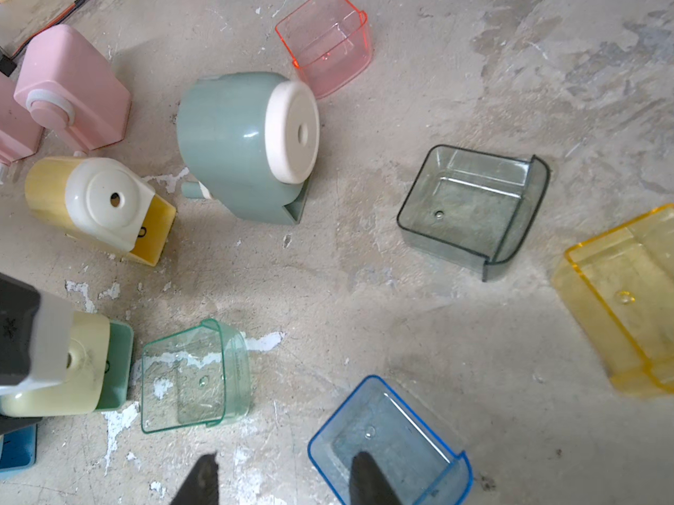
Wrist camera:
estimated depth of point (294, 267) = 234 mm
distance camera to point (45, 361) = 107 mm
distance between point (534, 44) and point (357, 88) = 109 mm
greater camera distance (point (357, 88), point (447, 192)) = point (357, 88)
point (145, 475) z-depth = 208 mm
